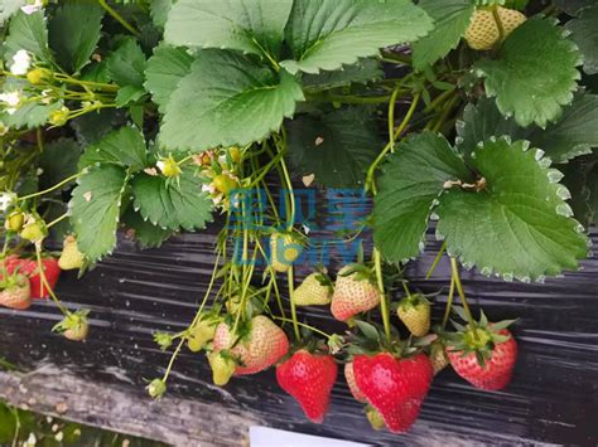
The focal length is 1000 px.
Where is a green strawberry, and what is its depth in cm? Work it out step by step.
Location: (415, 314)
Edge pixels: (409, 296), (422, 335)
Apparent size = √((422 - 409)² + (335 - 296)²) = 41 px
Real size ≈ 2.4 cm
Depth = focal length · real size / apparent size = 1000 · 2.4 / 41 = 58.5 cm
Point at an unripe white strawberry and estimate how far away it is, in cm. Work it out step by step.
Location: (490, 27)
Edge pixels: (466, 40), (521, 13)
Apparent size = √((521 - 466)² + (40 - 13)²) = 61 px
Real size ≈ 3.1 cm
Depth = focal length · real size / apparent size = 1000 · 3.1 / 61 = 50.8 cm
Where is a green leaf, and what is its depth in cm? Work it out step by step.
Location: (512, 217)
Edge pixels: (472, 166), (574, 268)
Apparent size = √((574 - 472)² + (268 - 166)²) = 144 px
Real size ≈ 6.9 cm
Depth = focal length · real size / apparent size = 1000 · 6.9 / 144 = 47.9 cm
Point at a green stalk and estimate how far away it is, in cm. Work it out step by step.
Location: (391, 145)
Edge pixels: (366, 186), (419, 95)
Apparent size = √((419 - 366)² + (186 - 95)²) = 105 px
Real size ≈ 5.9 cm
Depth = focal length · real size / apparent size = 1000 · 5.9 / 105 = 56.2 cm
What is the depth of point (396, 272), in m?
0.60
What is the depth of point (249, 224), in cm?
62.3
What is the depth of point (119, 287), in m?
0.75
